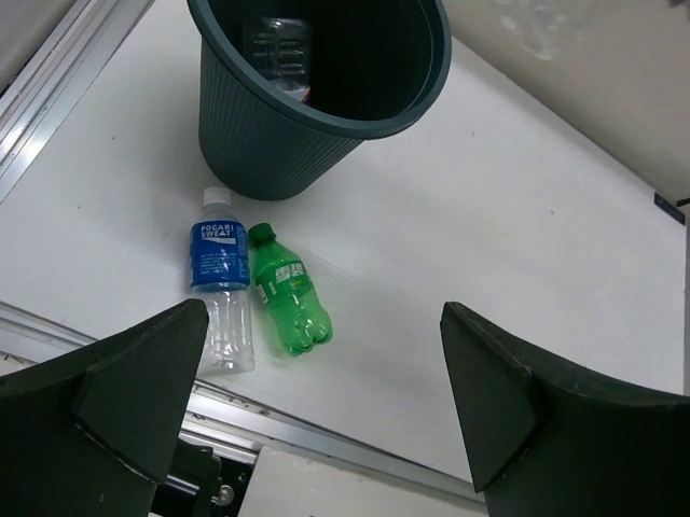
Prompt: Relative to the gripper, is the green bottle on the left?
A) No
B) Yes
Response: B

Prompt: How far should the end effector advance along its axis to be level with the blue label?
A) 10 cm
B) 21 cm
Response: B

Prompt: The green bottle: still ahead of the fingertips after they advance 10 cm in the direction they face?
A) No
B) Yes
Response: B

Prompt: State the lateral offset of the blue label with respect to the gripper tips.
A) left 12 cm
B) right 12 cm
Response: A

